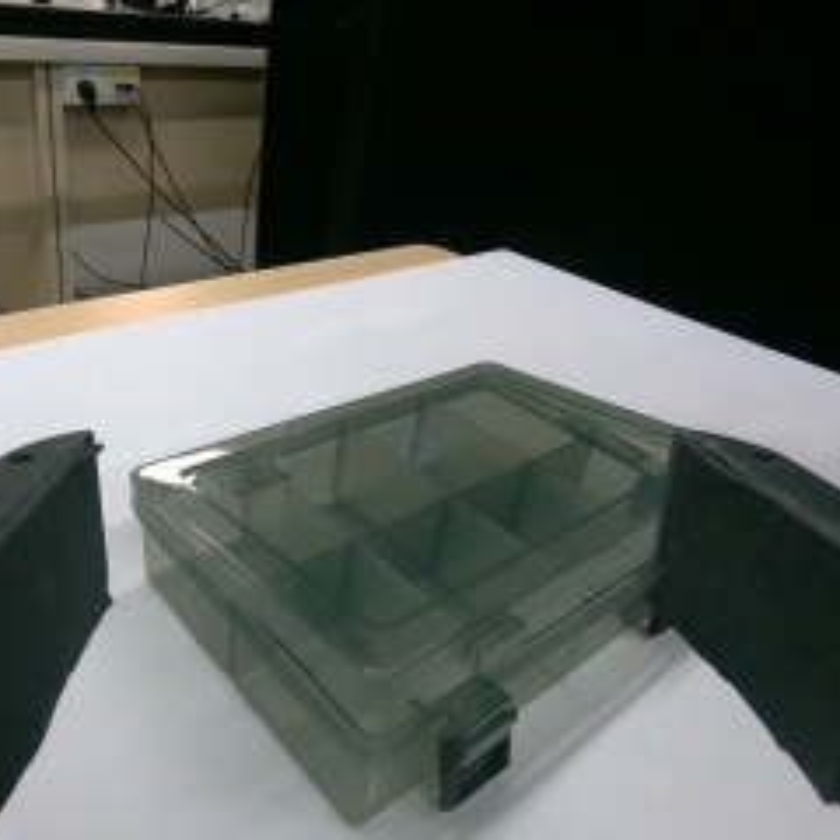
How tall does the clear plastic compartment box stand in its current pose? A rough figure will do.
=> The clear plastic compartment box stands 0.05 meters high.
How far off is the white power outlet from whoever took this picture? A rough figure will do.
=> The white power outlet is at a depth of 1.66 meters.
